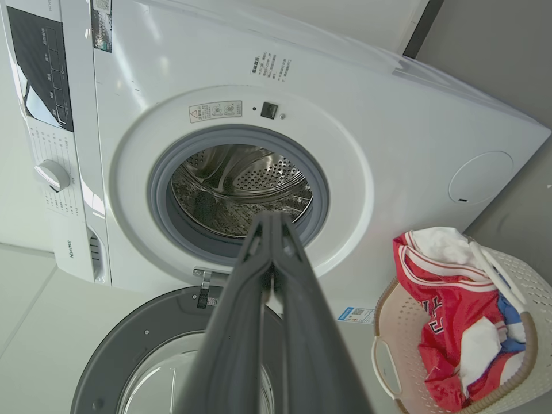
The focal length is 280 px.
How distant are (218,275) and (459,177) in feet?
1.731

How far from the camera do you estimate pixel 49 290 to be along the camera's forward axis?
129.4cm

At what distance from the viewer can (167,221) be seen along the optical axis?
565mm

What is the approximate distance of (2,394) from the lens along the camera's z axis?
0.958m

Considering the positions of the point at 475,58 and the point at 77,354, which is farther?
the point at 77,354

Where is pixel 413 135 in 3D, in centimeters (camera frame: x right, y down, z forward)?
(21.2, -11.1, 44.3)

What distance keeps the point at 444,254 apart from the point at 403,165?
0.175m

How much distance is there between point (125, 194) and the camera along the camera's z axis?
1.669 ft

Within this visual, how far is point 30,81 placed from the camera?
377 millimetres

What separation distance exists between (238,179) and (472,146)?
2.122 feet

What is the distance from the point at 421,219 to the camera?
0.556 metres

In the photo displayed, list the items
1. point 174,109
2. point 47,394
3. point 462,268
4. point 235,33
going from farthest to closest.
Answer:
1. point 47,394
2. point 462,268
3. point 174,109
4. point 235,33

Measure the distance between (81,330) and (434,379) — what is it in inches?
53.32

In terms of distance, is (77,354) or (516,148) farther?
(77,354)

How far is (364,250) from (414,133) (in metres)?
0.264

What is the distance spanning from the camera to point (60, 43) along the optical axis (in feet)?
1.127

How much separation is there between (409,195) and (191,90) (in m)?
0.404

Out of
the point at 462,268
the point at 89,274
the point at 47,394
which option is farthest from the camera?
the point at 47,394

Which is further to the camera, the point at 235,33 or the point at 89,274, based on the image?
the point at 89,274

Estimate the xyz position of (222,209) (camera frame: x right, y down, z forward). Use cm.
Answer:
(-17.5, 0.7, 91.9)

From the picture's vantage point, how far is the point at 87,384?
1.682 ft

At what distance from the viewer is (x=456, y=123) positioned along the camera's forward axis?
435 mm

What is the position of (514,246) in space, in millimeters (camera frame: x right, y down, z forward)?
(431, 72, 516)
